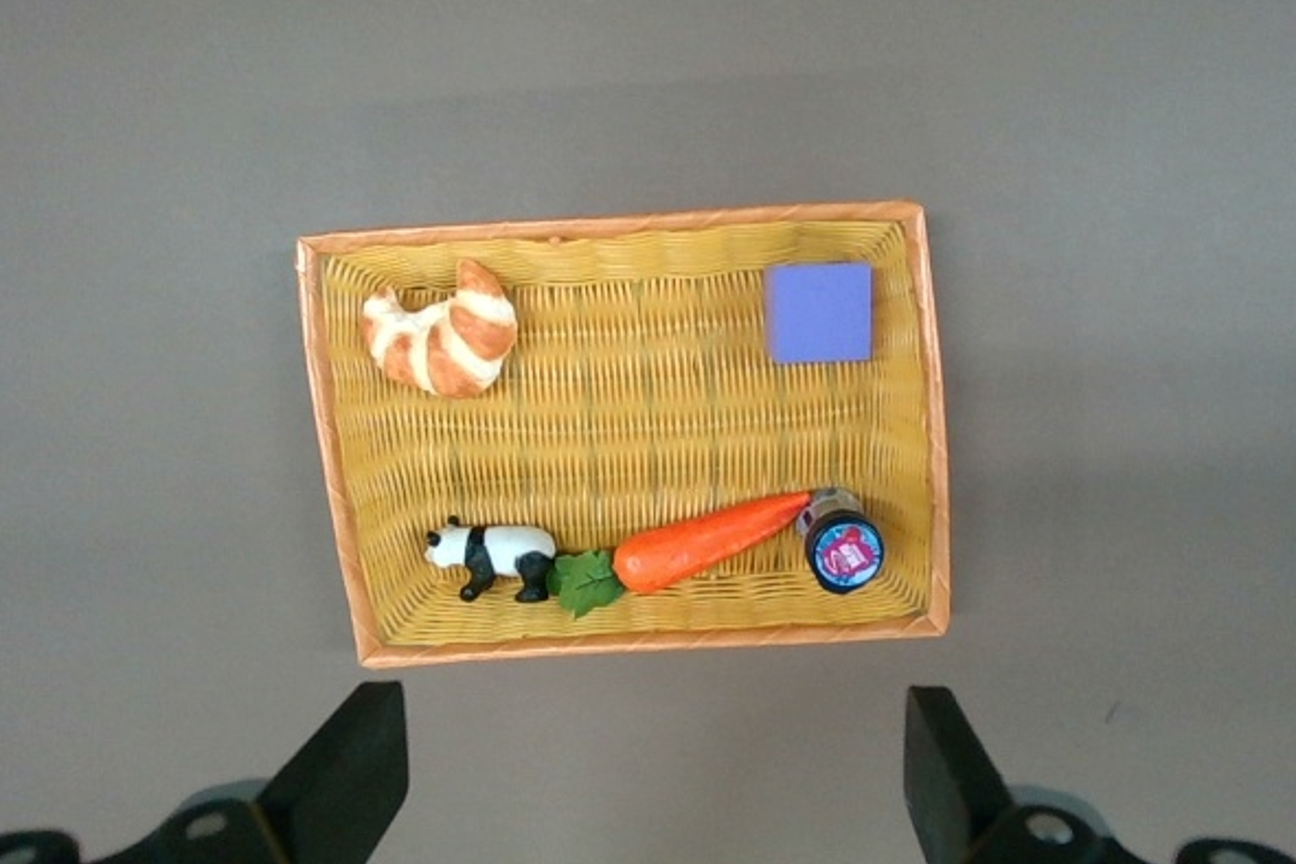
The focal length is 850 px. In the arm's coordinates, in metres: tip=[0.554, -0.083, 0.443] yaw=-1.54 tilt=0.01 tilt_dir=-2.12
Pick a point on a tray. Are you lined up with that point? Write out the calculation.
Tray: pixel (617, 226)
Going straight down, the gripper lands at: (689, 444)
Offset right in the picture: about -0.041 m
Offset up in the picture: about 0.146 m
Picture right, in the arm's axes = (cos(yaw), sin(yaw)) = (cos(-1.54), sin(-1.54)) = (0.031, -1.000)
Picture up, in the arm's axes = (-sin(yaw), cos(yaw)) = (1.000, 0.031)
Move = offset right * picture right + offset up * picture up = -0.041 * (0.031, -1.000) + 0.146 * (1.000, 0.031) = (0.145, 0.046) m
New position = tip + move = (0.554, -0.083) + (0.145, 0.046) = (0.699, -0.037) m
Length of the move = sqrt(0.145^2 + 0.046^2) = 0.152 m
Lined up (within 0.02 m)? 0.152 >= 0.02, so no
